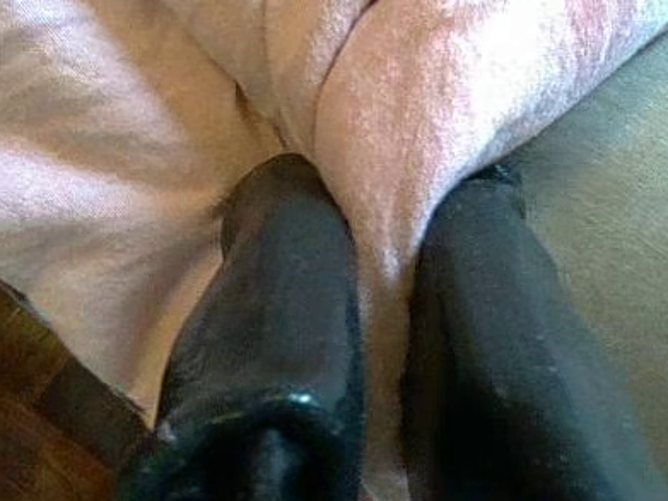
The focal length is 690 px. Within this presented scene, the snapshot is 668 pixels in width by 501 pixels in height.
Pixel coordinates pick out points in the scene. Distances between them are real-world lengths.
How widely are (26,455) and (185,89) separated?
26.00 inches

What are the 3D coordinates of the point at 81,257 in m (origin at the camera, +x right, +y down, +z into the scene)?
(-0.038, 0.001, 0.103)

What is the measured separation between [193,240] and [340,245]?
3.9cm

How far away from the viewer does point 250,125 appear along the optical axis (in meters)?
0.097

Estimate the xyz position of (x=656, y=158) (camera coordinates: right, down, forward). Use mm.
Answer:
(41, -12, 86)

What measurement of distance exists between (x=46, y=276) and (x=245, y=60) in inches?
1.80

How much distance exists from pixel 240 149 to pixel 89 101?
0.077ft

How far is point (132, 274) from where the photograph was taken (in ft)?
0.335

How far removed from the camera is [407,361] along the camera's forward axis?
0.071 metres

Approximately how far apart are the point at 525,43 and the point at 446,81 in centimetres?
1.1

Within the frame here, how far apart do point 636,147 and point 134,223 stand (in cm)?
7.0

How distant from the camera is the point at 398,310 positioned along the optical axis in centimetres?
7.1

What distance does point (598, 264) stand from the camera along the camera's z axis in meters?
0.085

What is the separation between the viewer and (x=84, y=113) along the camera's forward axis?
0.330ft

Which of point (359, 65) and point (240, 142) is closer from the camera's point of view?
point (359, 65)

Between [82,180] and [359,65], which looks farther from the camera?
[82,180]

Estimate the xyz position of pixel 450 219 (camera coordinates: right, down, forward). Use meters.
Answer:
(0.012, -0.003, 0.068)

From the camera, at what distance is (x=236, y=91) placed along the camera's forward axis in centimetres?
9.9

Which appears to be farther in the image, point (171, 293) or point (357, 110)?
point (171, 293)

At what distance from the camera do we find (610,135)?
0.086 metres

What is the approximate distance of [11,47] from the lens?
10.0 centimetres
